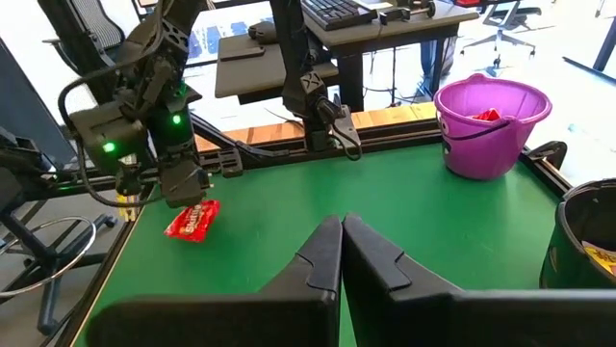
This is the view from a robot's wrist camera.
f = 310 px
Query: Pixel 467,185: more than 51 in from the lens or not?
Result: no
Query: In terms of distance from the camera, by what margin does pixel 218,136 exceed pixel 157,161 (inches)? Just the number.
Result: 6.7
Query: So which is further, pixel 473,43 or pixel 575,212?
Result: pixel 473,43
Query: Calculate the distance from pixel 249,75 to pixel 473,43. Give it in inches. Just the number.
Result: 119.2
